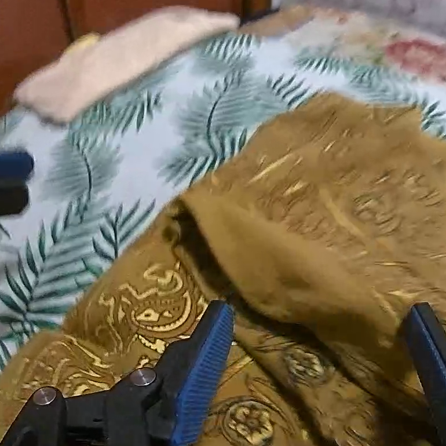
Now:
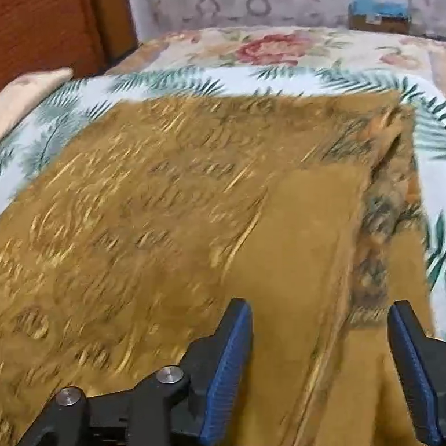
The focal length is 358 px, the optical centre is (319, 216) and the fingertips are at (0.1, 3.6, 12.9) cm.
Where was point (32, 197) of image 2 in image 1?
[222, 187]
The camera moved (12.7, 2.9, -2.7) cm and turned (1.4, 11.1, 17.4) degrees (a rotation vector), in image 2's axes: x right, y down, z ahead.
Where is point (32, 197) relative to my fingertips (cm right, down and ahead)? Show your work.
In image 1: (222, 187)
Lens distortion: too large to triangulate
Estimated depth ≈ 21.0 cm
Right of the camera ≈ -22.1 cm
Down from the camera ≈ -1.5 cm
From the fingertips = (right, down, depth) - fingertips = (-22.1, -1.5, 21.0) - (0.1, 3.6, 12.9) = (-22.2, -5.1, 8.1) cm
Would closing now pinch that exact spot? no
